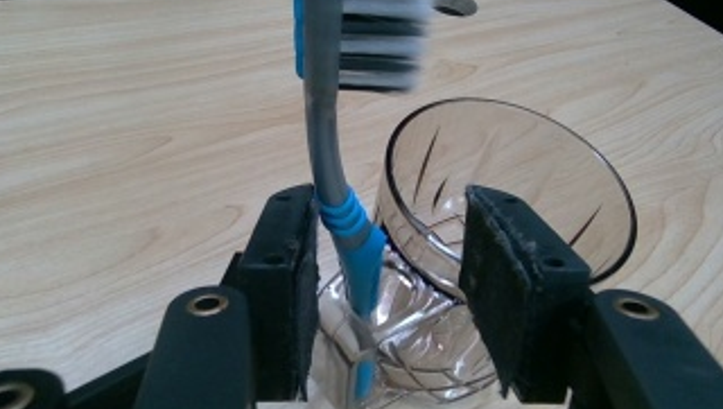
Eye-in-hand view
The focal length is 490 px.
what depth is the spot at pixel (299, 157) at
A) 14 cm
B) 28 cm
B)

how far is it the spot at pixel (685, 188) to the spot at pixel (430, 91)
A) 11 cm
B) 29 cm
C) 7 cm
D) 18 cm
D)

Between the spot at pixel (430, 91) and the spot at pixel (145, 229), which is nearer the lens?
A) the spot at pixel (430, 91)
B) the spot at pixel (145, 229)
B)

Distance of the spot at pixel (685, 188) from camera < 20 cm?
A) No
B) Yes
A)

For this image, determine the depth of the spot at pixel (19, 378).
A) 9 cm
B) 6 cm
B)

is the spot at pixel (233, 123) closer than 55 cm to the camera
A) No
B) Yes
B)

